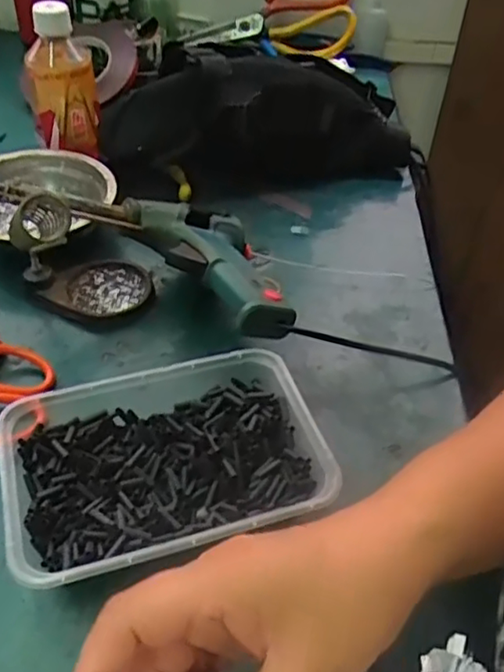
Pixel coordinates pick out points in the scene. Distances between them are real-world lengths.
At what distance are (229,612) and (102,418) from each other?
6.96 inches

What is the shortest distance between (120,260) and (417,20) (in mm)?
393

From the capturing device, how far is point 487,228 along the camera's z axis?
858mm

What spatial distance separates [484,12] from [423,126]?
0.756ft

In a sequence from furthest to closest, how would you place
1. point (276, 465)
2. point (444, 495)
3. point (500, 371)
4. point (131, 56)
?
point (500, 371) → point (131, 56) → point (276, 465) → point (444, 495)

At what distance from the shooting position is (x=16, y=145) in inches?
30.44

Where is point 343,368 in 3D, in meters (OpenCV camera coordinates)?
(0.062, 0.022, 0.423)

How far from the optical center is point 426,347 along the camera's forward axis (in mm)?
442

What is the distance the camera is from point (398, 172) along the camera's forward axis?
1.901 ft

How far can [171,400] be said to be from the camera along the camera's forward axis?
0.38m

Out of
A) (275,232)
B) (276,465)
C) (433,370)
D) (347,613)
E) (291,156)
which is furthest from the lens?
(291,156)

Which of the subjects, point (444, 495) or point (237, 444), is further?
point (237, 444)

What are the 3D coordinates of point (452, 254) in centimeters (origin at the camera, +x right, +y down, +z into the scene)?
(28.7, -11.6, 89.2)

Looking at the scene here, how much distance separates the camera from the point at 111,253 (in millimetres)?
490

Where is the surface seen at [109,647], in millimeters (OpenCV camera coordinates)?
(-47, 101, 202)

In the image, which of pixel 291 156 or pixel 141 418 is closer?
pixel 141 418

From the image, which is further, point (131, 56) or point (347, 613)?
point (131, 56)

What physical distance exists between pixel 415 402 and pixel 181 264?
7.13 inches

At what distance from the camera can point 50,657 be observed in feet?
0.94

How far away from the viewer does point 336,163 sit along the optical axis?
1.881 feet

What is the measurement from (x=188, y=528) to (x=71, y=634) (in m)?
0.07

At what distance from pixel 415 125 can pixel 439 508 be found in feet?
2.27

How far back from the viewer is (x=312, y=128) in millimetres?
543
